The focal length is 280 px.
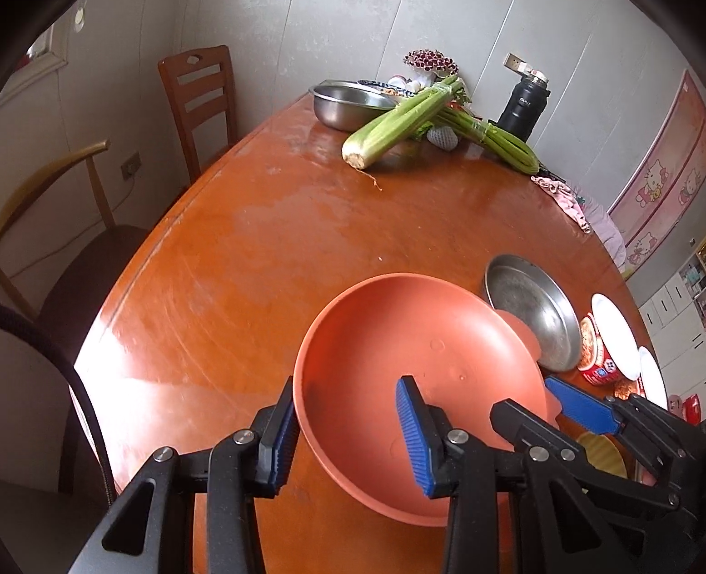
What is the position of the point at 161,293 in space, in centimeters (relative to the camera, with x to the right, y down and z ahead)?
(-14.7, 0.2, 17.8)

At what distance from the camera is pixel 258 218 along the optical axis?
9.83 inches

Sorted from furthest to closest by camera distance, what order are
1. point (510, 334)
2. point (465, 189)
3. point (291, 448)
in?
point (465, 189) → point (510, 334) → point (291, 448)

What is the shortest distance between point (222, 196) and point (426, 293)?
0.230m

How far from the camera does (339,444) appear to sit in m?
0.108

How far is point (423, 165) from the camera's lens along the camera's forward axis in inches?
16.30

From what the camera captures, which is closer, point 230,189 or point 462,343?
point 462,343

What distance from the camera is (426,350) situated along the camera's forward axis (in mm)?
160

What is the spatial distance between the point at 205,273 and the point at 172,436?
12.5 cm

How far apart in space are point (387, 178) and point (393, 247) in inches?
5.52

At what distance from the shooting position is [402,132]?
336 mm

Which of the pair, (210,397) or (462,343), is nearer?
(210,397)

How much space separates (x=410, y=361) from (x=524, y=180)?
2.086 ft

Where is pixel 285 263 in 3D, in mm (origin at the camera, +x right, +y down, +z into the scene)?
(-54, -19, 221)

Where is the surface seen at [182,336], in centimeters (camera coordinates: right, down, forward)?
(-11.6, 3.2, 16.2)

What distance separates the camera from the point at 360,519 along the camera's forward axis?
11.6 cm

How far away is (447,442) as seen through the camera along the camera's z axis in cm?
7.2

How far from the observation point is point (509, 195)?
445mm

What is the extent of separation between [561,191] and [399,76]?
0.606 meters

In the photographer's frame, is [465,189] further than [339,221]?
Yes

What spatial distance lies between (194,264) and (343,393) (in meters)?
0.162

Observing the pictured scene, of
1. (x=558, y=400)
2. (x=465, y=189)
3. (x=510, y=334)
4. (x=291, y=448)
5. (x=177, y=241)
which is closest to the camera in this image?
(x=291, y=448)

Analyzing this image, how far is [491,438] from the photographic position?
4.91 inches
